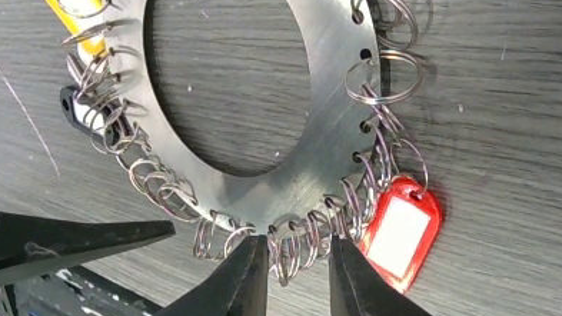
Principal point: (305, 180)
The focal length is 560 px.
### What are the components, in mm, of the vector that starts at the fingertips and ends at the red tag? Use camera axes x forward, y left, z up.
(37, -32, -3)

